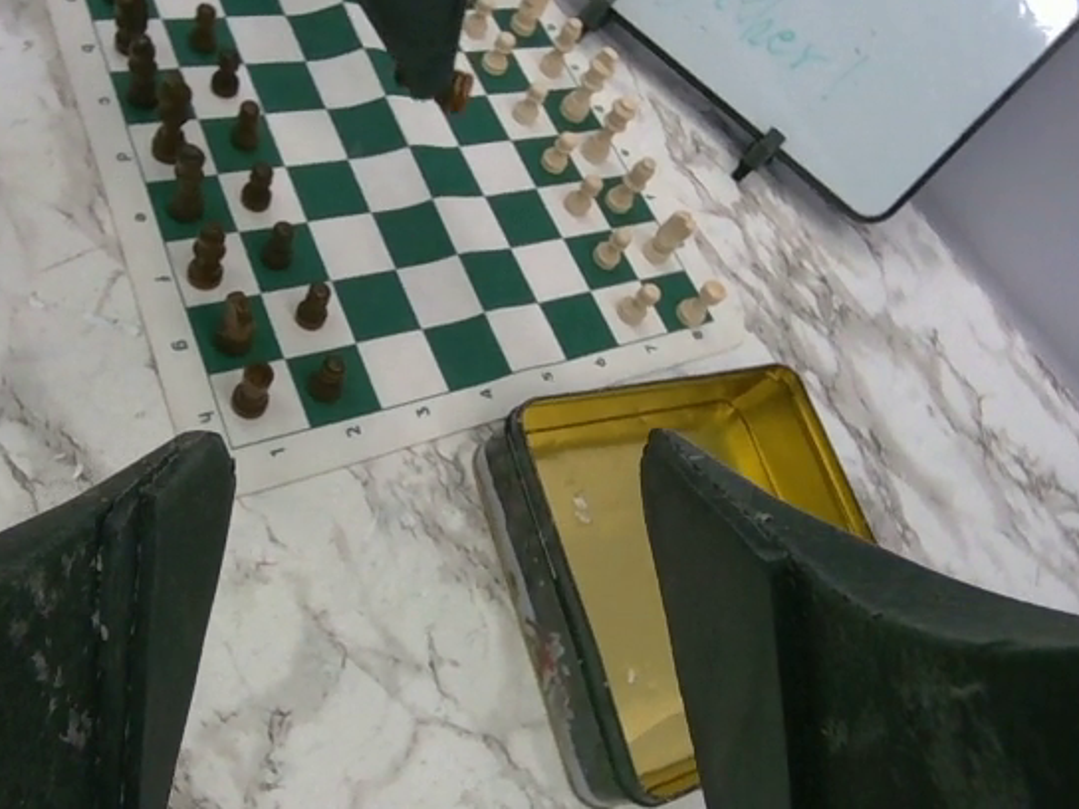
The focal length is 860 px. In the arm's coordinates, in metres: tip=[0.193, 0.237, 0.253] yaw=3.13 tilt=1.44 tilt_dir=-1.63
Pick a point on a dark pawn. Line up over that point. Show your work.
Dark pawn: pixel (314, 308)
Going straight down, the gripper lands at: (243, 687)
Gap right in the picture ≈ 0.009 m
Gap up in the picture ≈ 0.169 m
Picture right, in the arm's axes = (cos(yaw), sin(yaw)) = (cos(3.13), sin(3.13)) = (-1.000, 0.012)
Picture up, in the arm's axes = (-sin(yaw), cos(yaw)) = (-0.012, -1.000)
Move = gap right * picture right + gap up * picture up = 0.009 * (-1.000, 0.012) + 0.169 * (-0.012, -1.000) = (-0.011, -0.169) m
Target = tip + move = (0.193, 0.237) + (-0.011, -0.169) = (0.182, 0.068) m
Length of the move = sqrt((-0.011)^2 + (-0.169)^2) = 0.169 m
Lined up to begin with (within 0.02 m)? 0.169 >= 0.02, so no
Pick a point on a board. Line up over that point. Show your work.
Board: pixel (473, 328)
Going straight down, the gripper lands at: (243, 687)
Gap right in the picture ≈ 0.096 m
Gap up in the picture ≈ 0.184 m
Picture right, in the arm's axes = (cos(yaw), sin(yaw)) = (cos(3.13), sin(3.13)) = (-1.000, 0.012)
Picture up, in the arm's axes = (-sin(yaw), cos(yaw)) = (-0.012, -1.000)
Move = gap right * picture right + gap up * picture up = 0.096 * (-1.000, 0.012) + 0.184 * (-0.012, -1.000) = (-0.098, -0.183) m
Target = tip + move = (0.193, 0.237) + (-0.098, -0.183) = (0.095, 0.054) m
Length of the move = sqrt((-0.098)^2 + (-0.183)^2) = 0.208 m
Lined up to begin with (within 0.02 m)? 0.208 >= 0.02, so no
